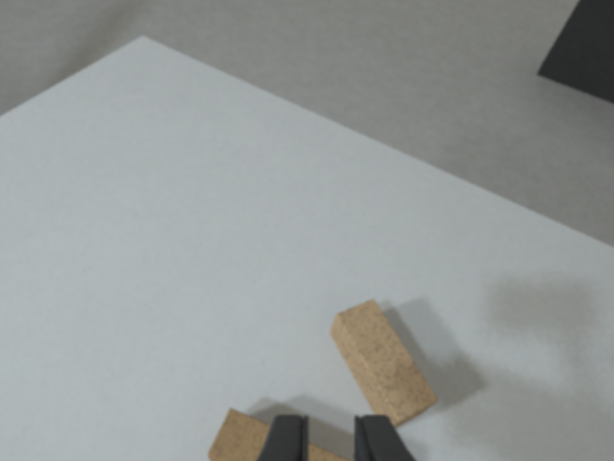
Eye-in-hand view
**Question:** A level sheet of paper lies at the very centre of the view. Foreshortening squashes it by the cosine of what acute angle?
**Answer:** ~39°

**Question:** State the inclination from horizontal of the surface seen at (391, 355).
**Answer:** ~0°

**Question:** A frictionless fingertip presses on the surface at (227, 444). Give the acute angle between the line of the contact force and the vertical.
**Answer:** ~0°

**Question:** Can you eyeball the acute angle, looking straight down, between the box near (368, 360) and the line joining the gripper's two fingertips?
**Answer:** ~64°

